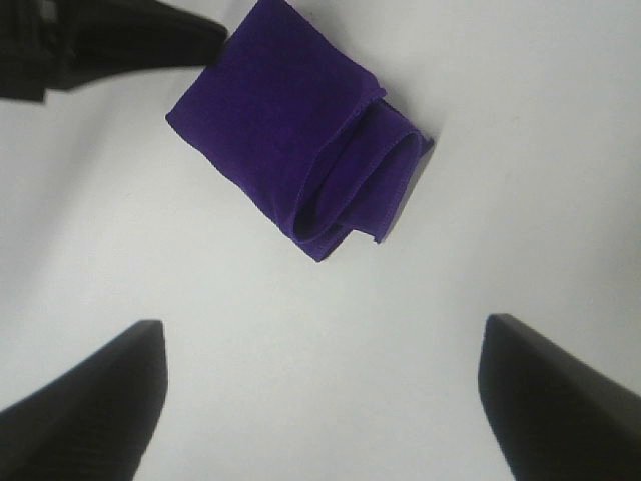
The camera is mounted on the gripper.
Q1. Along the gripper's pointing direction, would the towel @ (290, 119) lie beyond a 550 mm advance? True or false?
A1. false

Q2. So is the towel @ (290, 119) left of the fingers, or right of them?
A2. left

